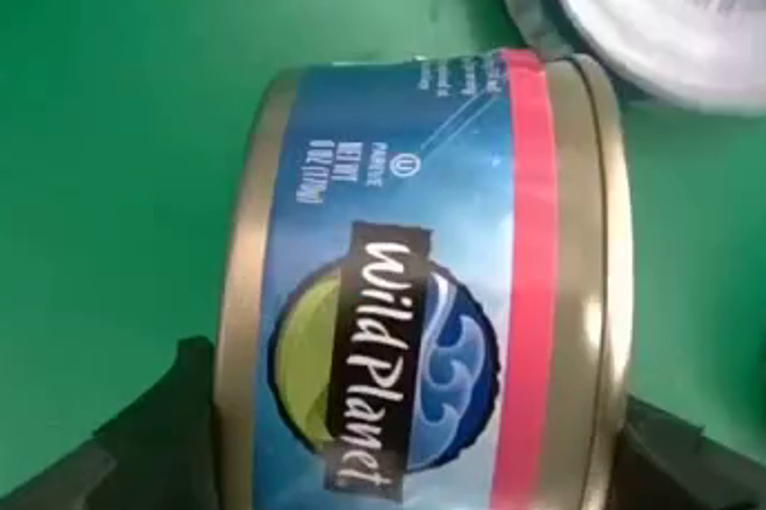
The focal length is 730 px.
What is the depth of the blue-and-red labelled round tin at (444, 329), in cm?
8.1
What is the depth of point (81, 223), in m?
0.180
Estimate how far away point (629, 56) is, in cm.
14.0
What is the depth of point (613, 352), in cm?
7.7
